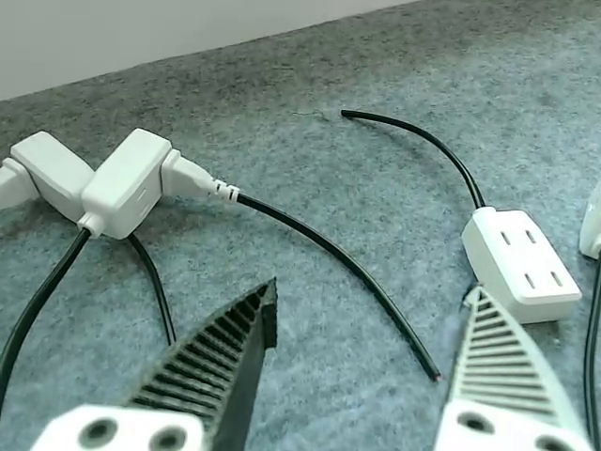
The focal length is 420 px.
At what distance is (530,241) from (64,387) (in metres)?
0.200

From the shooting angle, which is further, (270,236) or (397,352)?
(270,236)

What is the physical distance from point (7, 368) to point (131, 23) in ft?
0.861

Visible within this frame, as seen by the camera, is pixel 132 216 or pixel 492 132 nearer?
pixel 132 216

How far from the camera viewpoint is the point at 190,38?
0.343 m

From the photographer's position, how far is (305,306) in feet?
0.616

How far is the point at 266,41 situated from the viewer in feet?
1.184

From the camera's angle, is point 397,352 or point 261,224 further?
point 261,224

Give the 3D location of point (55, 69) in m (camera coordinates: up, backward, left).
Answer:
(0.114, -0.311, 0.179)

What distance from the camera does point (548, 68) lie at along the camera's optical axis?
1.081 feet

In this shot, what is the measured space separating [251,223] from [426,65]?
0.209 m

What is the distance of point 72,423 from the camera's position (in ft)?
0.236

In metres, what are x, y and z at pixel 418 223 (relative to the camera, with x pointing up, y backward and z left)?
(0.002, -0.221, -0.061)

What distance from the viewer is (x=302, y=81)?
1.044 ft

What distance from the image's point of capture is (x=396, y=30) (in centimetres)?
37.7

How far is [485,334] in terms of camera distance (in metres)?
0.099

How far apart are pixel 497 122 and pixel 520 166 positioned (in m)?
0.045

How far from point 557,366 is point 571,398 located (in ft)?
0.042

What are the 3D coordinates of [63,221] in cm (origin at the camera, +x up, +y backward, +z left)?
(0.3, -22.3, 12.4)

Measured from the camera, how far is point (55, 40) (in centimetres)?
30.0

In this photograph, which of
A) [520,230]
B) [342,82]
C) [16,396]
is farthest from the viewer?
[342,82]

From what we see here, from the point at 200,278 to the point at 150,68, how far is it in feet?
0.690

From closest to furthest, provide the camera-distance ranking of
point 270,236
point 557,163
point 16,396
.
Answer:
point 16,396
point 270,236
point 557,163
